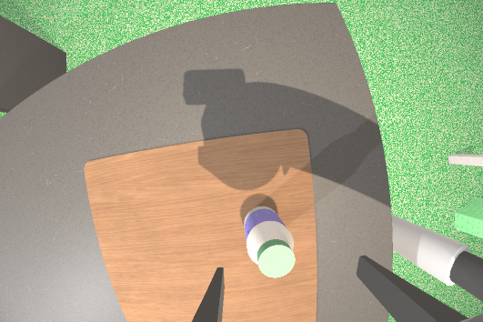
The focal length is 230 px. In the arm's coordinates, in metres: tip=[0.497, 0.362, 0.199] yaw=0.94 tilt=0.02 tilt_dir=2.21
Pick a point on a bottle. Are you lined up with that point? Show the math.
Bottle: at (268, 242)
Going straight down, the gripper lands at: (259, 202)
Gap right in the image ≈ -0.003 m
Gap up in the image ≈ -0.013 m
Image right, in the arm's axes = (cos(yaw), sin(yaw)) = (cos(0.94), sin(0.94)) = (0.590, 0.808)
Image up, in the arm's axes = (-sin(yaw), cos(yaw)) = (-0.808, 0.590)
Move = gap right * image right + gap up * image up = -0.003 * (0.590, 0.808) + (-0.013) * (-0.808, 0.590) = (0.009, -0.010) m
New position = tip + move = (0.497, 0.362) + (0.009, -0.010) = (0.506, 0.352) m
Length of the move = sqrt(0.009^2 + (-0.010)^2) = 0.013 m
Lined up (within 0.02 m)? 0.013 < 0.02, so yes
